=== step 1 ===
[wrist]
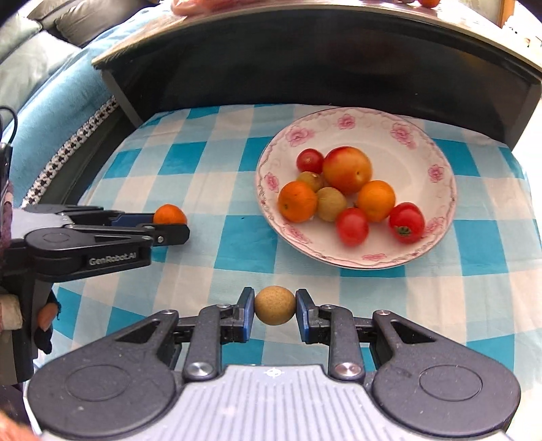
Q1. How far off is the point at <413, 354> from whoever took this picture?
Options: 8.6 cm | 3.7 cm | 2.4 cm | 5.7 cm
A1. 5.7 cm

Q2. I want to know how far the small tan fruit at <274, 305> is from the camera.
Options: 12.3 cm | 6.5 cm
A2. 12.3 cm

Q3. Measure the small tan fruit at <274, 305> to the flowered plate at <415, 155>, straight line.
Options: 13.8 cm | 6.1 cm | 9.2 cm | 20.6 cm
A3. 20.6 cm

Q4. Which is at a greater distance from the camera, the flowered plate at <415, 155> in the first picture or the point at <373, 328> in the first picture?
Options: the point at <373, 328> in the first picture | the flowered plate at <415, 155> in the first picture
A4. the flowered plate at <415, 155> in the first picture

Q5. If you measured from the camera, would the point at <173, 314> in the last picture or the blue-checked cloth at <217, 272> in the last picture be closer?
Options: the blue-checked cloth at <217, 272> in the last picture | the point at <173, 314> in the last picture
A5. the point at <173, 314> in the last picture

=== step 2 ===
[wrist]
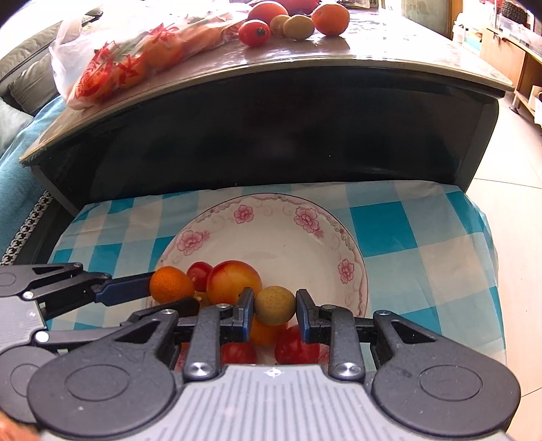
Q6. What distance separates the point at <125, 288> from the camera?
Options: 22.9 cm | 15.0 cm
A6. 15.0 cm

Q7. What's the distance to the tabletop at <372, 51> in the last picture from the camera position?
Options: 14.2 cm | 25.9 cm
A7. 14.2 cm

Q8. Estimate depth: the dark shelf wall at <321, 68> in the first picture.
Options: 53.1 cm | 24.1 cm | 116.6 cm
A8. 24.1 cm

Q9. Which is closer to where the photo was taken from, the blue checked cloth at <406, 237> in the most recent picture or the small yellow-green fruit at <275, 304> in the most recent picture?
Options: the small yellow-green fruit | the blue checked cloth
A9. the small yellow-green fruit

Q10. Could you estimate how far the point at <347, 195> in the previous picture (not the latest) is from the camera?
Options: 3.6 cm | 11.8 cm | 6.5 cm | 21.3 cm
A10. 21.3 cm

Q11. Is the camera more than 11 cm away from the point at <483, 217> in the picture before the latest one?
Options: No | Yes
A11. Yes

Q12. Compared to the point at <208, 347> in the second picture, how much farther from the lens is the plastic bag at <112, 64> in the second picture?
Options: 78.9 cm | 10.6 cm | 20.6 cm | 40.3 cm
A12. 10.6 cm

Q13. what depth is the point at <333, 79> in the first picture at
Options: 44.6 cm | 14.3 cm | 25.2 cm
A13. 25.2 cm

